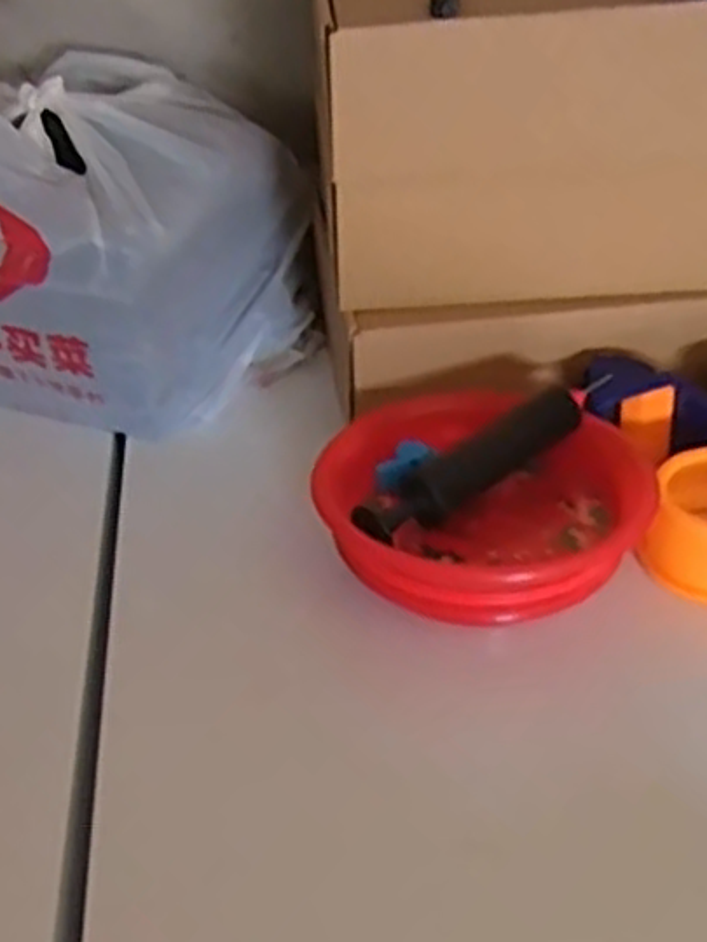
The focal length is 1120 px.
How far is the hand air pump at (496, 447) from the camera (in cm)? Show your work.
Edges: (367, 534), (609, 374)
Actual size ≈ 15.0 cm
Size in the image = √((609 - 367)² + (534 - 374)²) = 290 px
Distance from the camera = focal length × actual size / size in the image = 1120 × 15.0 / 290 = 57.9 cm
